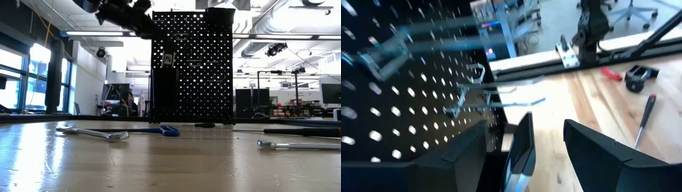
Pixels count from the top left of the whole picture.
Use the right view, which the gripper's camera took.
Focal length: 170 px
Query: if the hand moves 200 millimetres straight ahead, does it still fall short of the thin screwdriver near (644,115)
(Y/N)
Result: Y.
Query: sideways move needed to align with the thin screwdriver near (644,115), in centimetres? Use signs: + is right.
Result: +29.9
